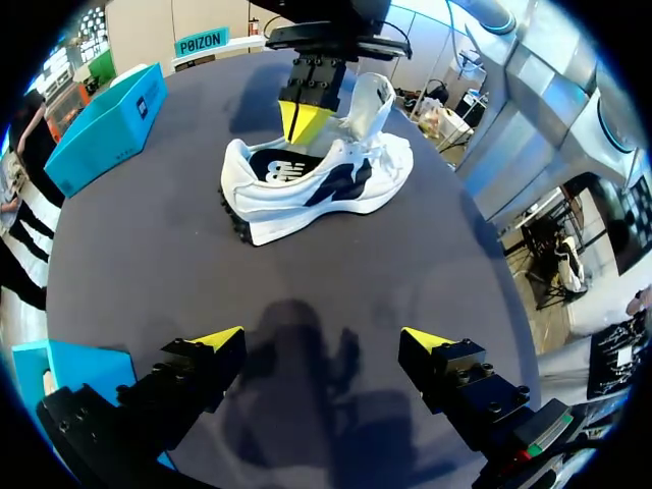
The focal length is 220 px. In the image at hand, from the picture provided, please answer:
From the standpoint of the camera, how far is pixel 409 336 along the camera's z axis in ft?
0.284

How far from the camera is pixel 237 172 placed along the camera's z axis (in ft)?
0.589

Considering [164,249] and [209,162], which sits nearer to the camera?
[164,249]

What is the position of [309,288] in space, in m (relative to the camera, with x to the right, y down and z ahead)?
(-0.017, 0.046, 0.248)

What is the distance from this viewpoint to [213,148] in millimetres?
326

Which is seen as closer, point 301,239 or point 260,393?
point 260,393

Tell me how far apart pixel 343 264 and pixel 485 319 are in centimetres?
24.8

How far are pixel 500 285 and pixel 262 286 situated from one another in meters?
0.390

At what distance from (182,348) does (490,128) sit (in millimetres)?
858

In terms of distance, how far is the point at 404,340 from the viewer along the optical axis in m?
0.090

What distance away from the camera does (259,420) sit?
0.574 feet

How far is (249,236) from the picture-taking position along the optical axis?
0.831 feet

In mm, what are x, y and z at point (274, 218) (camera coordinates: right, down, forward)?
(-56, -35, 236)

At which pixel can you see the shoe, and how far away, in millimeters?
(317, 183), 213 millimeters

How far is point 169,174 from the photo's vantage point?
0.292 metres

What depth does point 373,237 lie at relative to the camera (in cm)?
28.7

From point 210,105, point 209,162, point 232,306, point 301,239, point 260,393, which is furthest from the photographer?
point 210,105

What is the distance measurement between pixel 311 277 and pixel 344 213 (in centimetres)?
10.4
